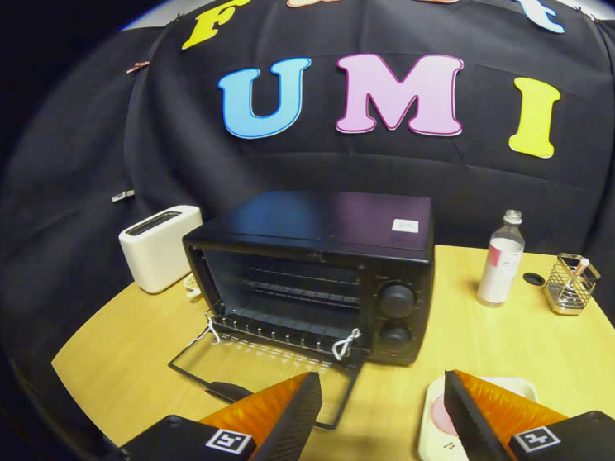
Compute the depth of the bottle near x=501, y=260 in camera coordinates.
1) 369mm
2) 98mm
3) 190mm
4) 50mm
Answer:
1)
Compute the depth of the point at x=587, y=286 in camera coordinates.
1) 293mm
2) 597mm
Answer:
1)
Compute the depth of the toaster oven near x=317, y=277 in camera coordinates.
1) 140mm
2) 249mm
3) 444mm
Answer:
3)
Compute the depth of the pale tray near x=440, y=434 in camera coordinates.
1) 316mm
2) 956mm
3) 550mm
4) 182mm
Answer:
4)
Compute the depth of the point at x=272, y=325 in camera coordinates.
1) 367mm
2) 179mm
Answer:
1)
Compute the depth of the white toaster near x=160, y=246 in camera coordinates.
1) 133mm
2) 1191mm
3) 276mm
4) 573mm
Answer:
4)
